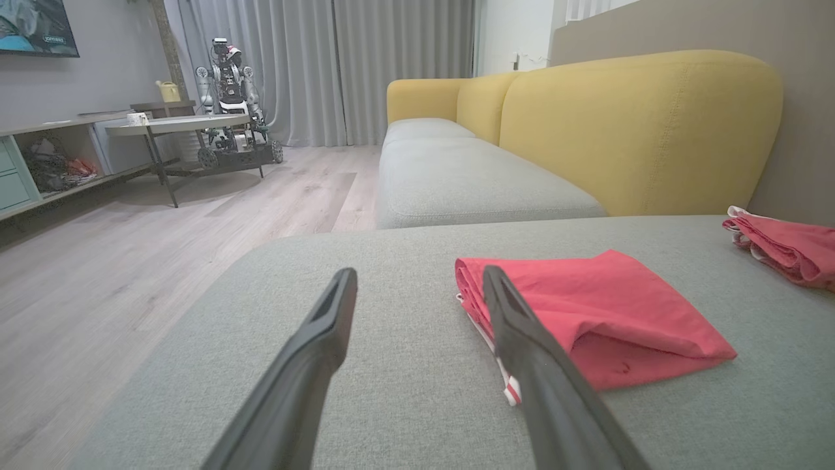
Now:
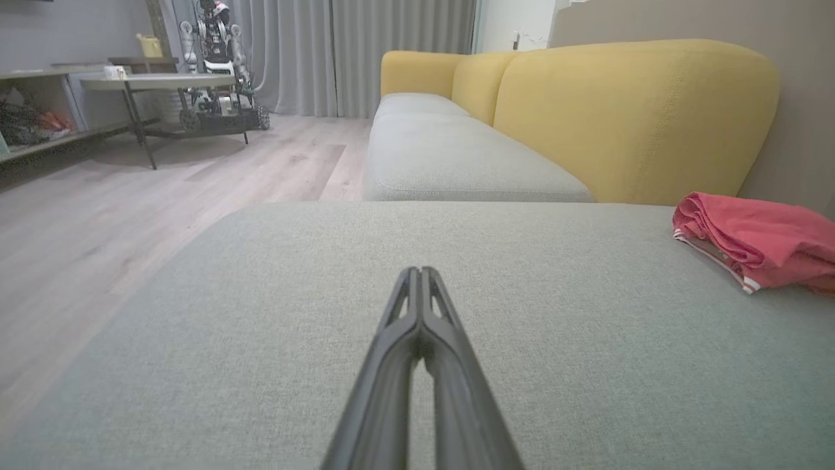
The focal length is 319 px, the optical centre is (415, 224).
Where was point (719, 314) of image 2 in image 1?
[739, 325]
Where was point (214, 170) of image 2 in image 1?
[233, 205]
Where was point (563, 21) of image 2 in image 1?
[561, 39]
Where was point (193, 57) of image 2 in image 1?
[209, 100]
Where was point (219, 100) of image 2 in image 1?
[235, 138]
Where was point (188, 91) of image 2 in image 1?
[205, 131]
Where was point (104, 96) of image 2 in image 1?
[127, 141]
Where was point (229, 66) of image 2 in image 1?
[244, 106]
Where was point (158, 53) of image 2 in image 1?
[176, 98]
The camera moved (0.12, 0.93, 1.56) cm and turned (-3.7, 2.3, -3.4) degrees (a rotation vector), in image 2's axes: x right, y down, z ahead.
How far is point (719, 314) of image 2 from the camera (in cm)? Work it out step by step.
Same point in image 1: (739, 325)
Lens distortion: too large to triangulate
Depth by eye ~ 30.5 cm
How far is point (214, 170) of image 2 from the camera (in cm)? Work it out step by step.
Same point in image 1: (233, 205)
Lens distortion: small
Corrected for the turn = (233, 205) rotated by (3.7, -2.3, 3.4) degrees = (216, 172)
Disparity in x = 216 - 214 = 2 px, too small to triangulate
Depth by eye ~ 173.9 cm
